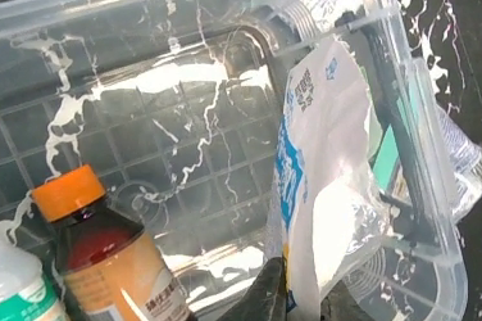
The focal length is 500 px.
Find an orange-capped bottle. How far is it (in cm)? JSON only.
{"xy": [116, 272], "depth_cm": 22.7}
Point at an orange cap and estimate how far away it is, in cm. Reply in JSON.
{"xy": [64, 195], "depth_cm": 22.4}
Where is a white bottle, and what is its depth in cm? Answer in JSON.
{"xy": [1, 312], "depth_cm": 21.1}
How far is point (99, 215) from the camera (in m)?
0.233
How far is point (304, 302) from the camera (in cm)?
11.3
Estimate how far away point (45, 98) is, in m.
0.247
